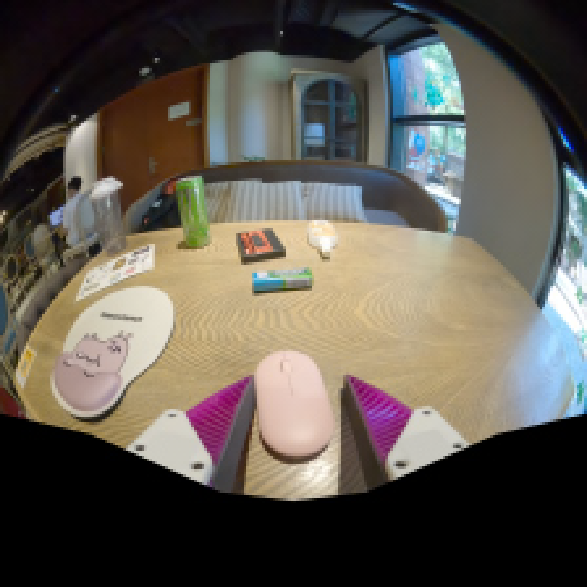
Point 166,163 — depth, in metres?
2.41 meters
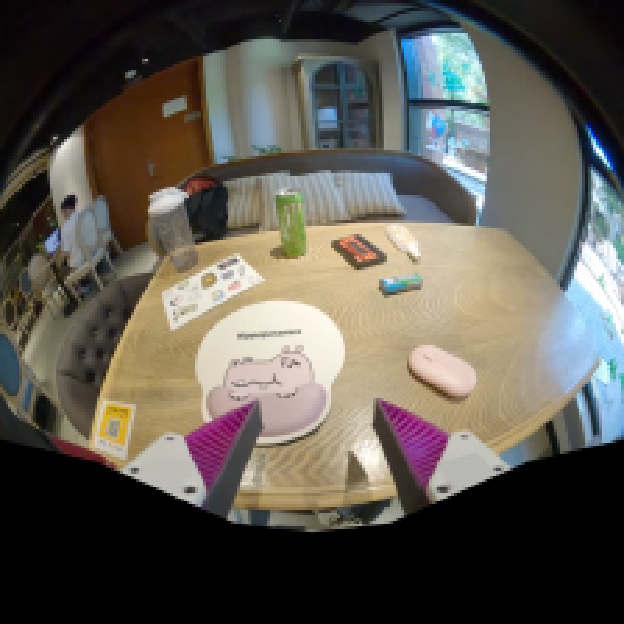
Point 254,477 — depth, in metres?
0.23 meters
